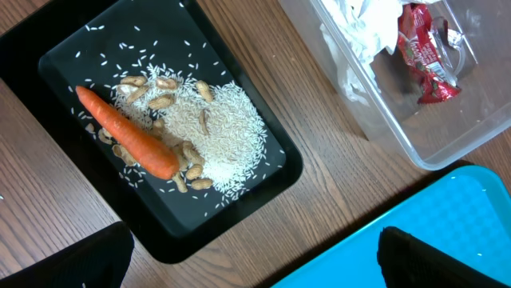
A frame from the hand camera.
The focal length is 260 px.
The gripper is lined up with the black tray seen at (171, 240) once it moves 10.0 centimetres to the left and 16.2 centimetres down.
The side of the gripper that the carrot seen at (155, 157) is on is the left.
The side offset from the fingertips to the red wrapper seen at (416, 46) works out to 15.7 centimetres to the right.
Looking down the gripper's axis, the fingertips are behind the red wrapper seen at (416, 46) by 19.9 centimetres.
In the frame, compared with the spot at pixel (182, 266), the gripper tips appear higher.
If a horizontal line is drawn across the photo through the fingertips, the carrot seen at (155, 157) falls above it.
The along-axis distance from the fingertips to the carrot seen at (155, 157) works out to 15.9 centimetres.
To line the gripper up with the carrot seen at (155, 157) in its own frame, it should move 10.3 centimetres to the left and 5.4 centimetres down.
